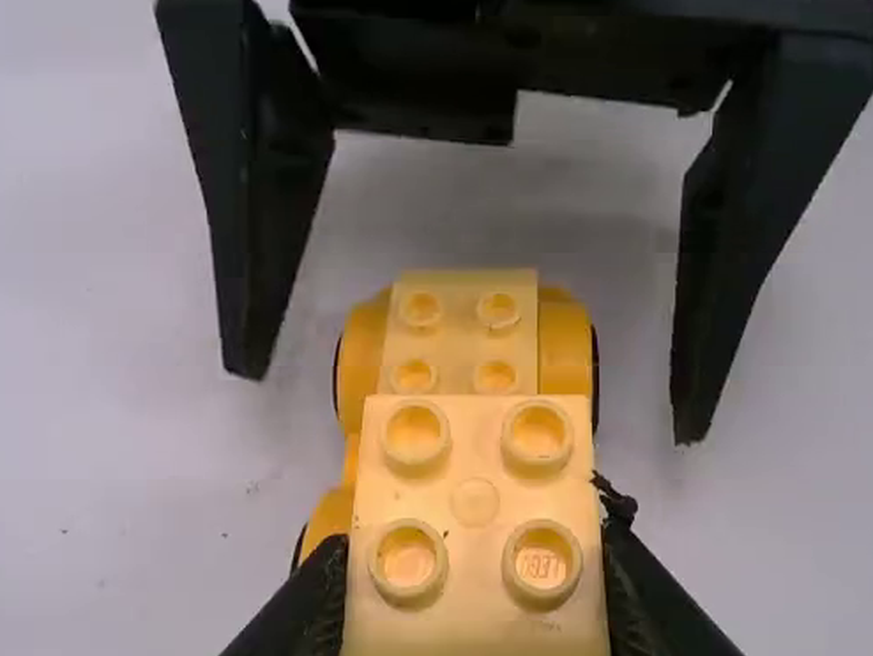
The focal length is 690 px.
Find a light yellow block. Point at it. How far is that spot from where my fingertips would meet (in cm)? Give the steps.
Where the fingertips would meet: at (476, 566), depth ≈ 9.5 cm
Light yellow block: at (476, 614), depth ≈ 8.0 cm
Ahead = object depth − fingertip depth = 8.0 − 9.5 = -1.5 cm
Right of the fingertips ≈ 0.0 cm
Down from the fingertips ≈ 0.0 cm
Total distance = √(ahead² + right² + down²) = √((-1.5)² + 0.0² + 0.0²) = 1.5 cm
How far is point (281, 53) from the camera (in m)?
0.150
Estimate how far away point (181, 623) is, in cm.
15.0
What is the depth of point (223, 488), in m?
0.168
